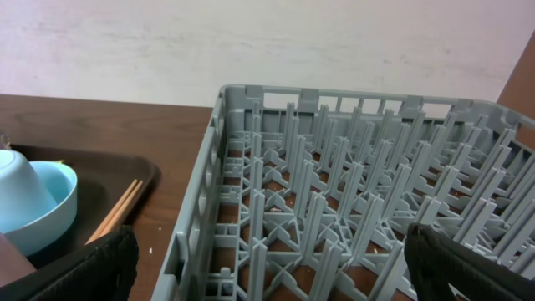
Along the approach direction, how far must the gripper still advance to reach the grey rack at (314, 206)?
13.6 centimetres

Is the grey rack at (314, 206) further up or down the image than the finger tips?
up

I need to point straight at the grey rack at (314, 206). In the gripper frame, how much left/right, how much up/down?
4.5 centimetres to the right, then 8.1 centimetres down

